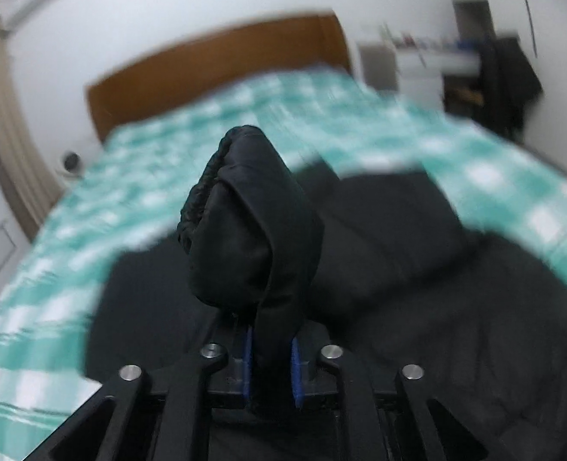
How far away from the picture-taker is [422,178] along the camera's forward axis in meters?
0.41

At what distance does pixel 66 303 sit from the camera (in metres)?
0.37

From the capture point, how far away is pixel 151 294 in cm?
29.6

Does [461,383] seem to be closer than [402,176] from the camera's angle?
Yes

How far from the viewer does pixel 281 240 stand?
0.09 m

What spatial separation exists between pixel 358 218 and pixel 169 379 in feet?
1.14

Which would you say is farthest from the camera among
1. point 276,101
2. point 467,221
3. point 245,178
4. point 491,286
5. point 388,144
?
point 276,101

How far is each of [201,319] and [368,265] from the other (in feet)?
0.62

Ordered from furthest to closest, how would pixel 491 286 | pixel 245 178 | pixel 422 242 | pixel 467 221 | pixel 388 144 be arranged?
pixel 388 144, pixel 467 221, pixel 422 242, pixel 491 286, pixel 245 178

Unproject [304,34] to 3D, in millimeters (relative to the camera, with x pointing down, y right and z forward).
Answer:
(-1360, 163, 1480)

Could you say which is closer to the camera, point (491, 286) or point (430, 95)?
point (491, 286)

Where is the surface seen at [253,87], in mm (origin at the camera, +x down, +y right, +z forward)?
(-799, -161, 1331)

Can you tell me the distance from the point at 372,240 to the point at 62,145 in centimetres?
232.0

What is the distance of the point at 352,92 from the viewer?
124.7cm

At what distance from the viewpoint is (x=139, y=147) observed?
120.9cm

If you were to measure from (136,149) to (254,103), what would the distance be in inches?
26.33

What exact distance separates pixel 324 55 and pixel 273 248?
1960 millimetres

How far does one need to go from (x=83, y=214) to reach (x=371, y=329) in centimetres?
92.4

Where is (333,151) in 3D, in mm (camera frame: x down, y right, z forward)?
(-213, 137, 688)

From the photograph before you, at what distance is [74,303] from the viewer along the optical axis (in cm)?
36.5

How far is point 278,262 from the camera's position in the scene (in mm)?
85

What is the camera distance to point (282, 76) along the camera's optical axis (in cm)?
138.1

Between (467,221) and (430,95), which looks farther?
(430,95)
